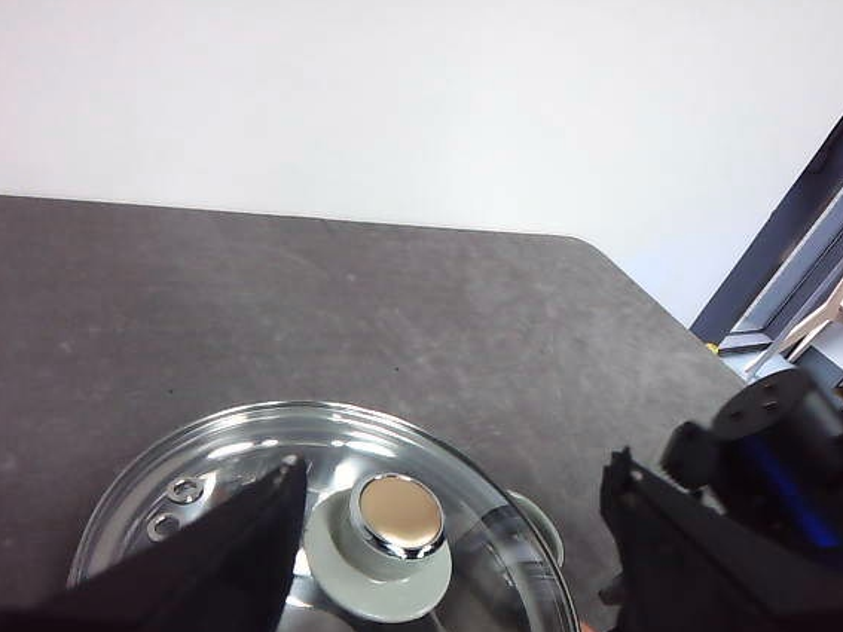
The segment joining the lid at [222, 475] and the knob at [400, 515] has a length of 5.0in.
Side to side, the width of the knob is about 2.3in.
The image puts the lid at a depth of 14.5in.
